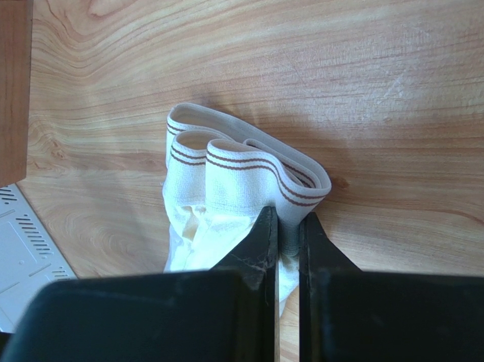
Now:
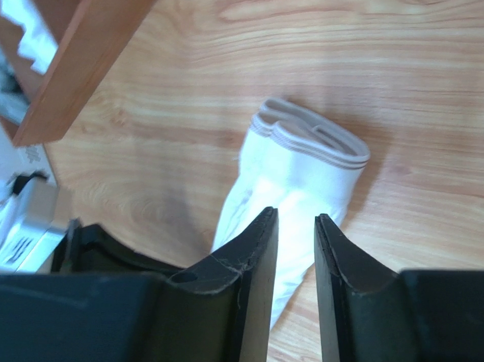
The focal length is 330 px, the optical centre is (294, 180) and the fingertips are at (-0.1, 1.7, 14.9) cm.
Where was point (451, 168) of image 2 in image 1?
[409, 176]
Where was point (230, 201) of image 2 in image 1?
[172, 232]
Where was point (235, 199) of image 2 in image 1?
[176, 230]
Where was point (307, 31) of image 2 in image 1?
[178, 10]
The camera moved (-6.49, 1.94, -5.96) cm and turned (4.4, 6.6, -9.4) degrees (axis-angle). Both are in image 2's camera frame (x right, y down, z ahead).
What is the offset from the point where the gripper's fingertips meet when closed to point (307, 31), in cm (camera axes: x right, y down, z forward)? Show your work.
Match in image 1: (178, 10)
Lens distortion: small
With the camera's turn undone = (178, 10) rotated by (-4.4, -6.6, 9.4) degrees = (167, 15)
Disparity in x = 167 - 307 = -140 px
Pixels from centre = 167 - 294 = -127 px
Depth = (focal length * move right - pixels from centre * move ahead) / disparity = (330 * (-6.49) - (-127) * (-5.96)) / (-140) = (-2141.7 - 756.92) / (-140) = -2898.62 / (-140) = 20.7 cm
Right of the camera = (x - centre x) * depth / focal length = (307 - 294) * 20.7 / 330 = 0.8 cm
Down from the camera = (y - centre y) * depth / focal length = (31 - 180) * 20.7 / 330 = -9.3 cm
Offset = (right, down, depth) - fingertips = (0.8, -9.3, 20.7) - (-0.1, 1.7, 14.9) = (0.9, -11.0, 5.8) cm
Between the fingers? no
